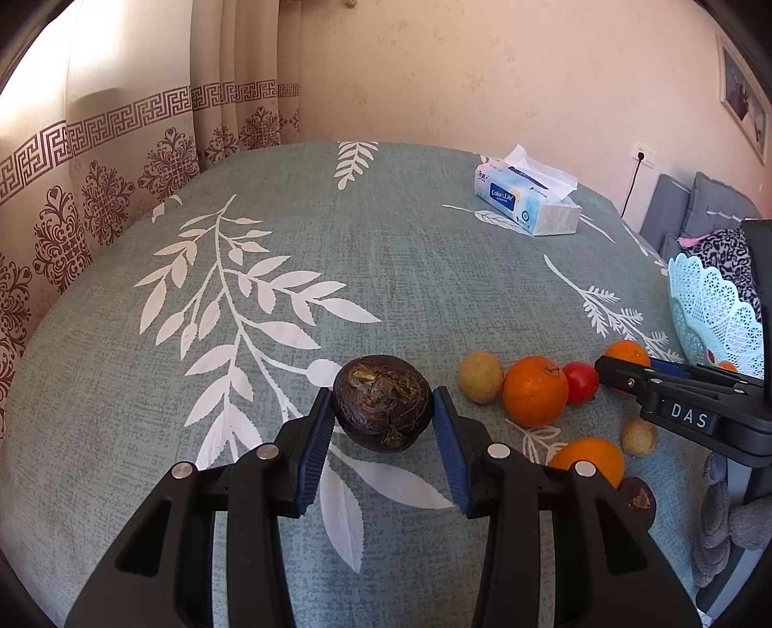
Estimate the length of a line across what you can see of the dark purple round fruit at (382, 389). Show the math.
Real span ≈ 4.0 cm
Opposite edges: (382, 354), (382, 452)
Span in the image = 452 − 354 = 98 px
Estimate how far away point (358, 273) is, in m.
0.226
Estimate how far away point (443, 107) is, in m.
0.854
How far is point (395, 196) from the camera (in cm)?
33.3
